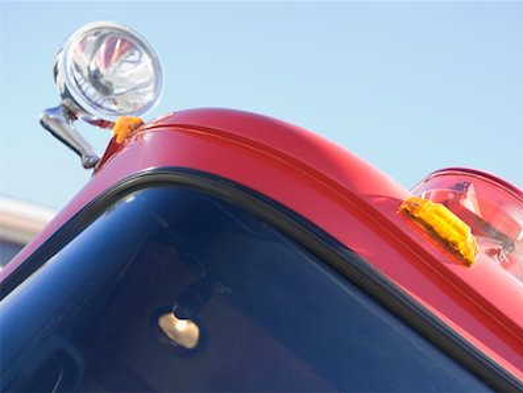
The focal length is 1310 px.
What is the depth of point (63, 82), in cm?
196.5
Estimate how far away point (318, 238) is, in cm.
156.2
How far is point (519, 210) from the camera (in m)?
2.214
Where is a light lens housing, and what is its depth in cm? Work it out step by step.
Location: (108, 71)
Edges: (59, 53), (160, 91)
Size in pixels = √((160 - 59)² + (91 - 53)²) = 108 px
Real size ≈ 16.0 cm
Depth = focal length × real size / size in pixels = 1310 × 16.0 / 108 = 194.1 cm
